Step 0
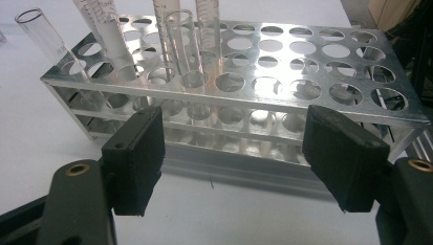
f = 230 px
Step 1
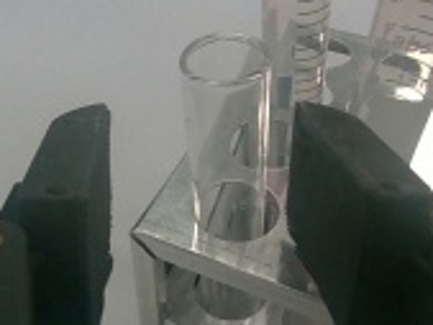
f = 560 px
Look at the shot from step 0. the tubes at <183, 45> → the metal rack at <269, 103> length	6.7 cm.
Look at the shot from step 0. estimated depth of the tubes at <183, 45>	14.8 cm.
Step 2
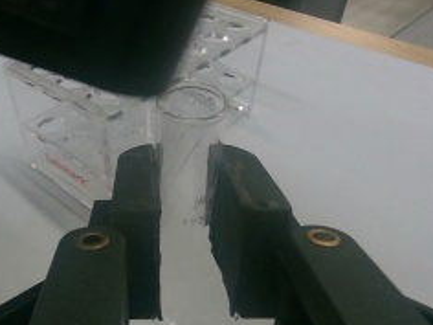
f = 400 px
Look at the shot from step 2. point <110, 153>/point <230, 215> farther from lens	Point <110, 153>.
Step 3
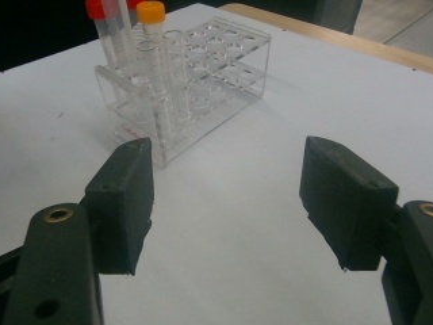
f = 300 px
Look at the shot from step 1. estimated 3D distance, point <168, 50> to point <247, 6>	6.8 cm.
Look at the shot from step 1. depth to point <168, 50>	30.3 cm.
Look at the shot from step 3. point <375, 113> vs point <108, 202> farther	Point <375, 113>.
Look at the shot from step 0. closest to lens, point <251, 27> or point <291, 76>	Point <291, 76>.
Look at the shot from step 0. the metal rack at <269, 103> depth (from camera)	13.2 cm.
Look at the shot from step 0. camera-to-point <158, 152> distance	9.5 cm.
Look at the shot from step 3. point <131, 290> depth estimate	18.9 cm.
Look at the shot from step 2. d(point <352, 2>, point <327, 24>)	243.3 cm.
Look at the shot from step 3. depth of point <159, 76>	22.6 cm.
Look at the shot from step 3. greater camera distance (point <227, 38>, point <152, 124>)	Point <227, 38>.
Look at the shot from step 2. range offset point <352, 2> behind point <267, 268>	263.4 cm.
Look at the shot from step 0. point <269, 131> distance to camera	14.9 cm.
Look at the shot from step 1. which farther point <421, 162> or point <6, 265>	Point <421, 162>.
